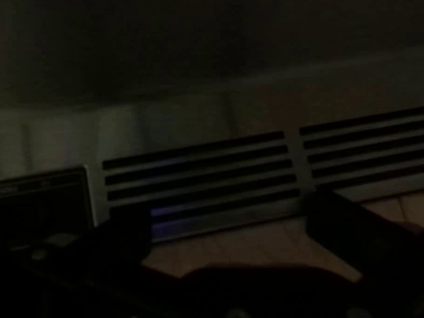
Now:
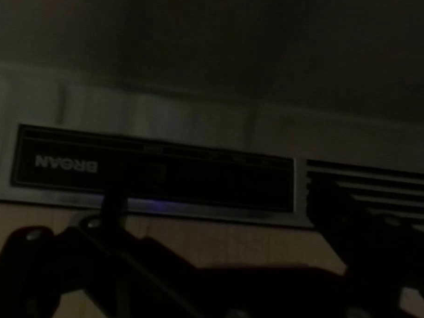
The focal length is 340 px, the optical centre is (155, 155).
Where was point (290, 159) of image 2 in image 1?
[81, 169]
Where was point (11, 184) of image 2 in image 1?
out of view
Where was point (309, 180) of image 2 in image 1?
[110, 187]
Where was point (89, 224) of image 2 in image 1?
on the gripper
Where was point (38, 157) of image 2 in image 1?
out of view
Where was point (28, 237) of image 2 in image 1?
on the gripper
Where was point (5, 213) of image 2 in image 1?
out of view
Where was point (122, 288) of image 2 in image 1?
on the gripper
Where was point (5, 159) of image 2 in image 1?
out of view
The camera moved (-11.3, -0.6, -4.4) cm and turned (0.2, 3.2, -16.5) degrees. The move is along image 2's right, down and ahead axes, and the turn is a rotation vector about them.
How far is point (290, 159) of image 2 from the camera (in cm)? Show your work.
In image 1: (81, 169)
Lens distortion: small
With the camera's turn undone = (81, 169) rotated by (-0.2, -3.2, 16.5) degrees = (60, 146)
Shift in x = 60 - 290 = -230 px
Pixels from centre = 60 - 155 = -95 px
Depth = (focal length * move right - pixels from centre * move ahead) / shift = (340 * (-11.3) - (-95) * (-4.4)) / (-230) = (-3842 - 418) / (-230) = -4260 / (-230) = 18.5 cm
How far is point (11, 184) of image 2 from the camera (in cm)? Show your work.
In image 1: out of view, so can't triangulate
Depth: about 16.0 cm
